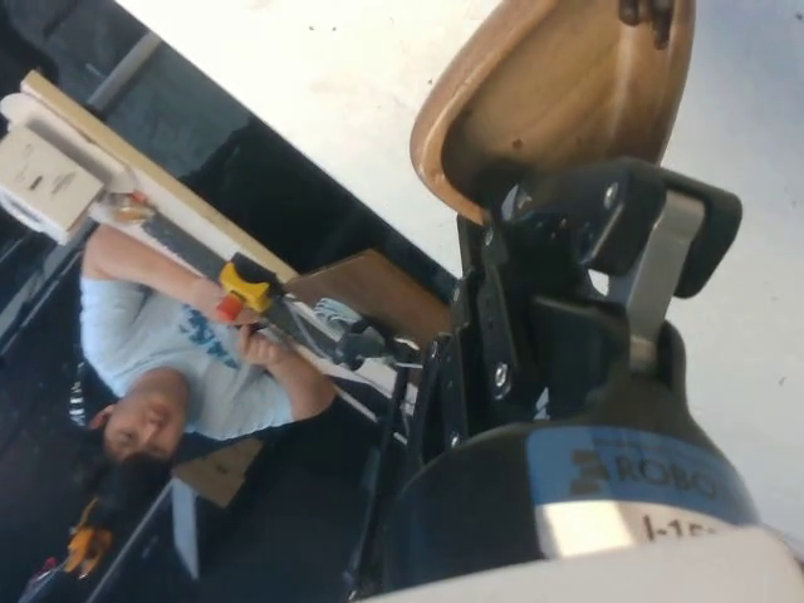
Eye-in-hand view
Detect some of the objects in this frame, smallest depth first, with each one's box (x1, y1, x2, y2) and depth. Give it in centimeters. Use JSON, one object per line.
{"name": "dark brown object", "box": [286, 250, 450, 348], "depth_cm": 98.0}
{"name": "white plastic device", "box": [0, 124, 104, 245], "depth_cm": 111.3}
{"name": "brown wooden board", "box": [21, 72, 296, 281], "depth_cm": 120.8}
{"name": "dark brown object", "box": [173, 438, 263, 508], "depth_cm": 326.0}

